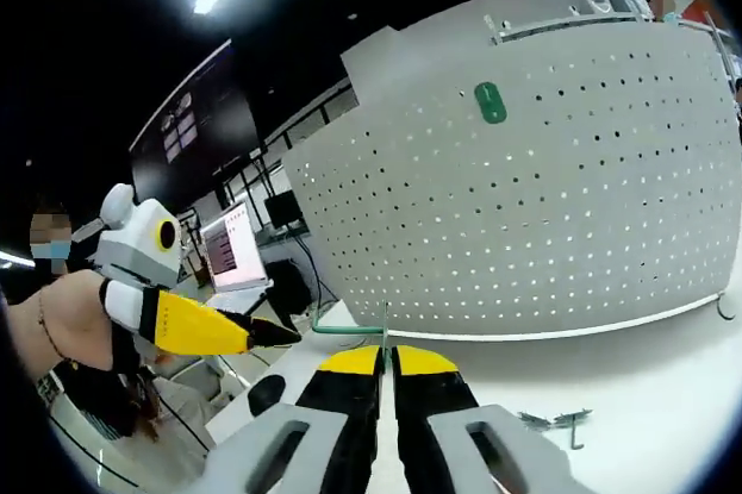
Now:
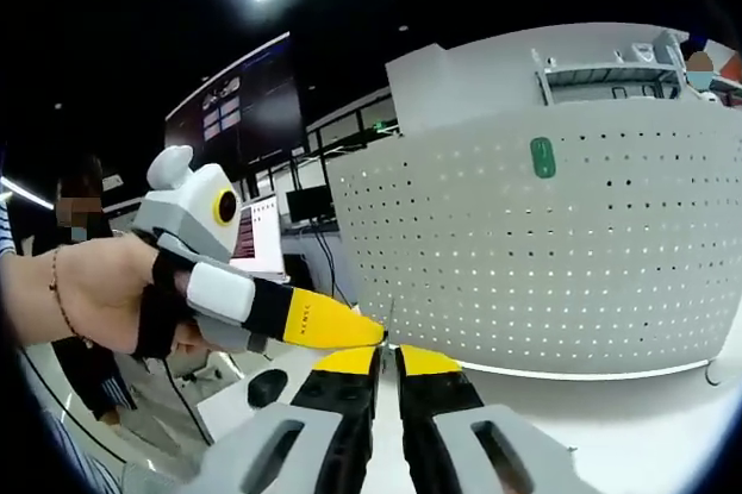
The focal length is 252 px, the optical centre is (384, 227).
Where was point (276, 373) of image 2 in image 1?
[274, 378]
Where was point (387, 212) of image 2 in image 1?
[346, 193]
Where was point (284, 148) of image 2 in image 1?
[242, 153]
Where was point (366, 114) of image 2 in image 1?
[329, 108]
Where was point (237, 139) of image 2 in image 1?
[198, 154]
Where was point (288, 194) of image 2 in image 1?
[265, 202]
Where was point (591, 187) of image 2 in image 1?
[549, 125]
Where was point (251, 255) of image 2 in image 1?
[233, 266]
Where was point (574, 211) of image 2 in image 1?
[536, 154]
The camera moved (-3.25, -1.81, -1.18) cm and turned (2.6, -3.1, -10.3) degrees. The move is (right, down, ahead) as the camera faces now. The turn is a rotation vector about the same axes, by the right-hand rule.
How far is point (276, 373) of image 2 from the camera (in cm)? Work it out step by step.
Match in image 1: (274, 378)
Lens distortion: too large to triangulate
Depth by eye ≈ 39.2 cm
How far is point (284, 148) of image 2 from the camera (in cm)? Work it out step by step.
Match in image 1: (242, 153)
Lens distortion: too large to triangulate
Depth by eye ≈ 52.9 cm
